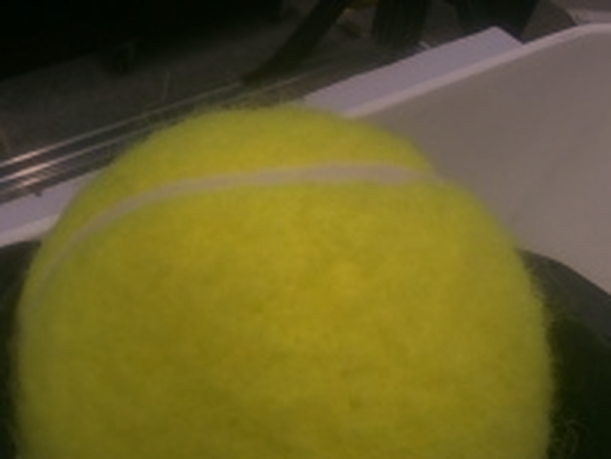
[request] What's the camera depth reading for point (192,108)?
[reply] 1.3 metres
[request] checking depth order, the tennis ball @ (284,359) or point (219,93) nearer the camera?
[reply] the tennis ball @ (284,359)
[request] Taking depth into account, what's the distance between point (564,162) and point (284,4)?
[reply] 1.5 metres
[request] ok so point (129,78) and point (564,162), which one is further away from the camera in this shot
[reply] point (129,78)
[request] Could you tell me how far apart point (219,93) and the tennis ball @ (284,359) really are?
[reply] 1.3 metres
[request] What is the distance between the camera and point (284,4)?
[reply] 1.6 metres
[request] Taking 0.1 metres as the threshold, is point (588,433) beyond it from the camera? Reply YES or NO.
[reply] NO
